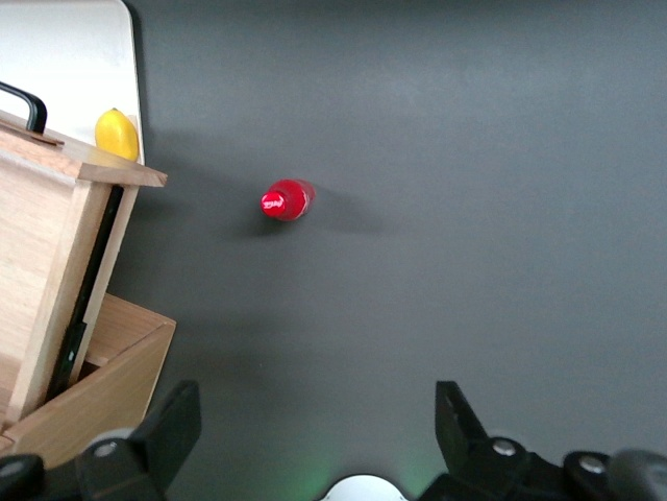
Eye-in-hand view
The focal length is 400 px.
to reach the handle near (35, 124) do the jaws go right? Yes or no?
no
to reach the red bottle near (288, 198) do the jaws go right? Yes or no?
no
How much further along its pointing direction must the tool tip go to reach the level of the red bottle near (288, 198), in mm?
about 303 millimetres
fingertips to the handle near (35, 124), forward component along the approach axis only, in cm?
about 22 centimetres
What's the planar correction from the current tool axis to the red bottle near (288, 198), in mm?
left 48 millimetres and up 73 millimetres
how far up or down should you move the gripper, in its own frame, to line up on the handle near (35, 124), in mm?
up 139 millimetres
